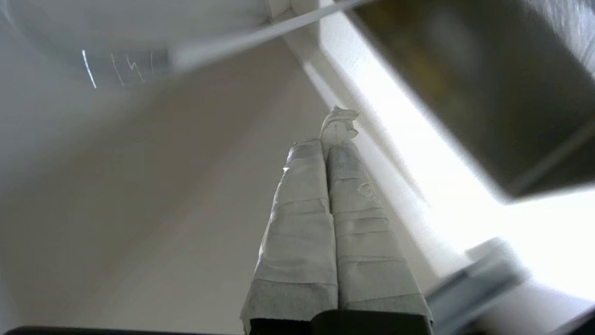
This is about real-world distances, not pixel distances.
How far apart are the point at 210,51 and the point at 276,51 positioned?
0.132 meters

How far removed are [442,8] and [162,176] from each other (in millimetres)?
549

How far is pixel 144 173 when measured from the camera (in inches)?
24.79

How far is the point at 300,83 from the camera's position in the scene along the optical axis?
0.665 m

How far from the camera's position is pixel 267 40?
685 mm

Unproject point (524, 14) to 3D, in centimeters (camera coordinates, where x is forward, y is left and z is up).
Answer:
(44.9, -30.5, 20.5)

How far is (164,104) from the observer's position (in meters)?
0.659

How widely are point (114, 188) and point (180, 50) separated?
0.289 m

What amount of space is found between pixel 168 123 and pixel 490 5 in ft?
1.876

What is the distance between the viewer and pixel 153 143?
64.2 centimetres

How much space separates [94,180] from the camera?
631 millimetres

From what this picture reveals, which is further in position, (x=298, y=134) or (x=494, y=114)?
(x=298, y=134)

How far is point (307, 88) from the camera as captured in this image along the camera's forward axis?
2.175ft

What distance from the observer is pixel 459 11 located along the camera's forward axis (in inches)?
18.83

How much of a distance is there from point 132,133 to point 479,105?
60.5cm

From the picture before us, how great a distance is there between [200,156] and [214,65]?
19.2 centimetres

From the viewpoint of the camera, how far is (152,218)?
0.609 metres

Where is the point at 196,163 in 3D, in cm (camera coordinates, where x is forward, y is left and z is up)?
(63.0, 19.3, 0.8)

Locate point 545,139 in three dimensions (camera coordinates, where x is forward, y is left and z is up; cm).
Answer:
(42.6, -31.6, 3.5)
